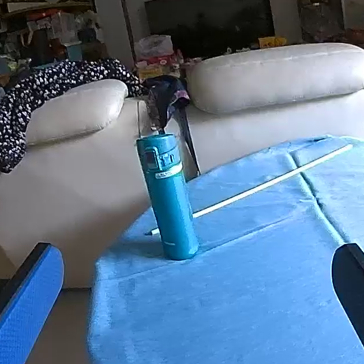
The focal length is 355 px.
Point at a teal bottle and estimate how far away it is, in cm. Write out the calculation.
Position in the image: (168, 198)
Endpoints: (150, 199), (188, 191)
Apparent span = sqrt((188 - 150)**2 + (199 - 191)**2) = 39 px
Physical span ~ 6.2 cm
Depth = focal length * physical span / apparent span = 355 * 6.2 / 39 = 56.4 cm
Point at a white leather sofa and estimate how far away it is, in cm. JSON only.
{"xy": [253, 111], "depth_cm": 93.9}
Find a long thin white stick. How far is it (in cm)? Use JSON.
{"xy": [253, 190], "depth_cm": 78.4}
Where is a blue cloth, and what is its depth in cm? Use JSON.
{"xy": [311, 330], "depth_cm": 40.7}
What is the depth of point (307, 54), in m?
0.898
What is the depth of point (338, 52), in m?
0.896
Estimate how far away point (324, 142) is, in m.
0.927
